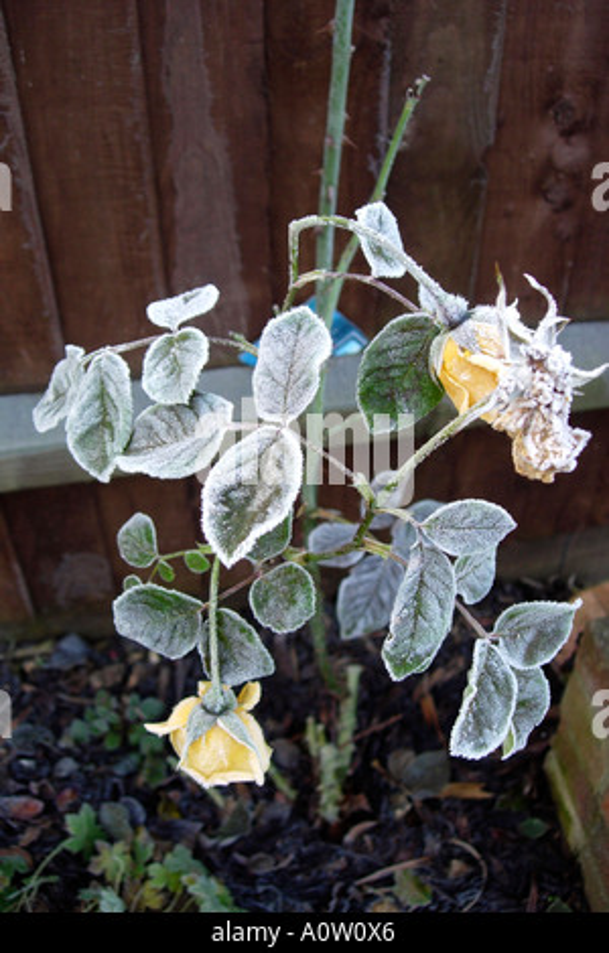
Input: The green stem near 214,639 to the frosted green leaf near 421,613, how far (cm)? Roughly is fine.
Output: 9
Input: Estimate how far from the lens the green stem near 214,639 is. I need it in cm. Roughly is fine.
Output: 48
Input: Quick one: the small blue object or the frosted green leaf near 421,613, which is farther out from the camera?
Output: small blue object
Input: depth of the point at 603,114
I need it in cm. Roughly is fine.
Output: 68
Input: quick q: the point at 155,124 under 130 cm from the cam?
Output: Yes.
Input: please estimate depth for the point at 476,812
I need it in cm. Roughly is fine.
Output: 72
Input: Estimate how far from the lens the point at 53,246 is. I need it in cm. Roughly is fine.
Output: 66
